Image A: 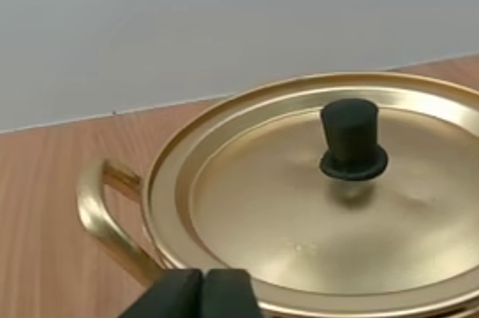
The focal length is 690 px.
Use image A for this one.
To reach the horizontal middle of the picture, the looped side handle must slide right.
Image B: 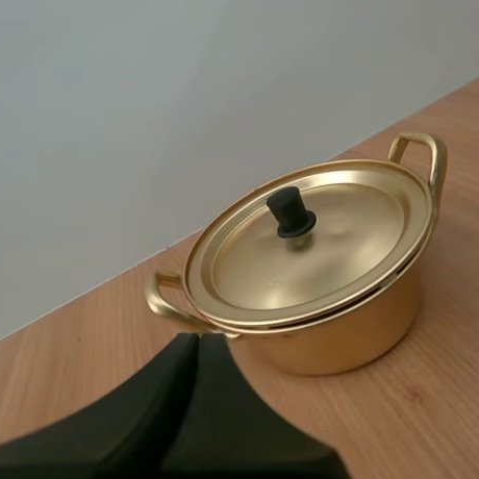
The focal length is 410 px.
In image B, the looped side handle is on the right.
